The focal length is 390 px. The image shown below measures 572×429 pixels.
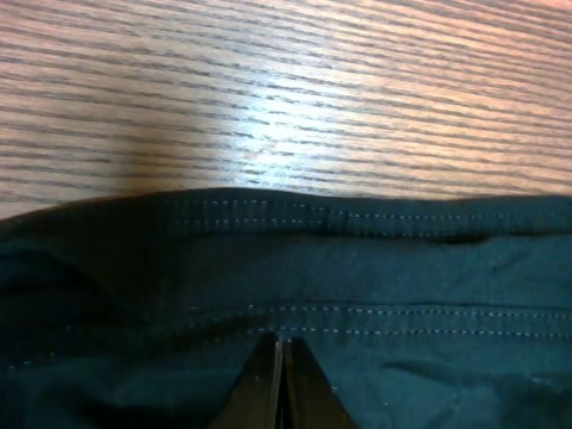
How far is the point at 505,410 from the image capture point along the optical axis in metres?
0.175

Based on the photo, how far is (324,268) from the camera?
0.144 m

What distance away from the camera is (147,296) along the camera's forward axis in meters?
0.132

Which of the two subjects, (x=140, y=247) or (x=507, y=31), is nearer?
(x=140, y=247)

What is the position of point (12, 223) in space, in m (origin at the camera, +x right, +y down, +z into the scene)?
(-0.085, 0.003, 0.119)

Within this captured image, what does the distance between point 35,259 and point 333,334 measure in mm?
105

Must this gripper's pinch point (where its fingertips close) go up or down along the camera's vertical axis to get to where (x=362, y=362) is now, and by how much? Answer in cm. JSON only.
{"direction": "down", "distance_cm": 2.4}

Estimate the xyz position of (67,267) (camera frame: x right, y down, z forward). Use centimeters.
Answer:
(-7.1, 1.7, 12.4)

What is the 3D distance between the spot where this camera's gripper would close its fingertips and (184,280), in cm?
5.3

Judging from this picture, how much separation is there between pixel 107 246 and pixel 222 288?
0.134 ft

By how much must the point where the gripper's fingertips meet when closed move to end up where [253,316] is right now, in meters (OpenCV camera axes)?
(-0.011, 0.003, 0.044)

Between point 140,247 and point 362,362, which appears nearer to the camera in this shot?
point 140,247

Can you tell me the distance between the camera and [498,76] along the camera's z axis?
15.3 centimetres

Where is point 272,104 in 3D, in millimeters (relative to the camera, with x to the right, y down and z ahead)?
(-5, -38, 134)

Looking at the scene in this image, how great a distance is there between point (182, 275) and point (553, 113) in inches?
6.43

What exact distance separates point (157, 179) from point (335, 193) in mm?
63

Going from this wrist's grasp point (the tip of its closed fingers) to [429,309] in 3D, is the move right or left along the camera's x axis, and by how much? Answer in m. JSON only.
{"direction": "right", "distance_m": 0.059}

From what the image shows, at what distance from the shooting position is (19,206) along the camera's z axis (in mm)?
119

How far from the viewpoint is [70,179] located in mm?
122

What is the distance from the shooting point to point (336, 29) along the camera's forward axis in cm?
13.6

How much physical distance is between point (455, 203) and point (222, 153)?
0.309 ft

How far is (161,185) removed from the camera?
12.9 cm

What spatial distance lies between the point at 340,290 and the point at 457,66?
97mm

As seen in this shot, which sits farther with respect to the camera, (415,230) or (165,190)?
(415,230)

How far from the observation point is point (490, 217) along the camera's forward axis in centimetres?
15.9
